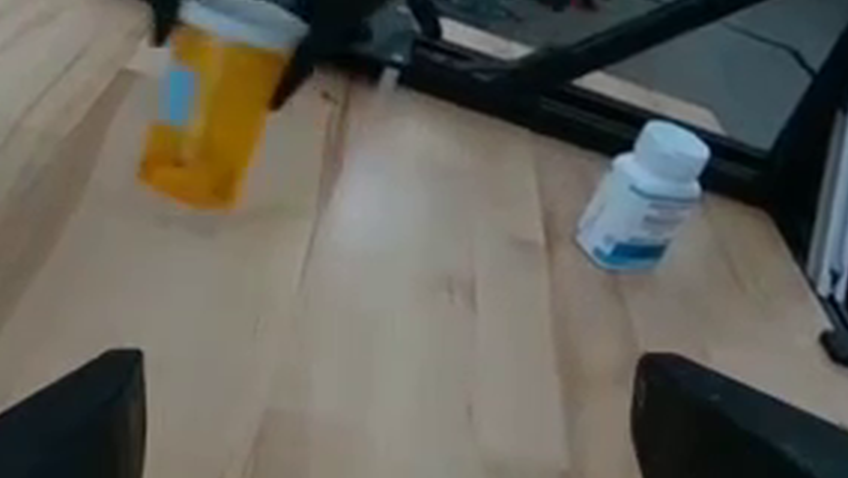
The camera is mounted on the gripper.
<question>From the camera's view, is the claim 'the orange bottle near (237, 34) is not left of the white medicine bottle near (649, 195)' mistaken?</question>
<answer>Yes.</answer>
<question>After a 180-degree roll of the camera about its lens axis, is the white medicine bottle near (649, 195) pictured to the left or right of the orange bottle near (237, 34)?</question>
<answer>Left.</answer>
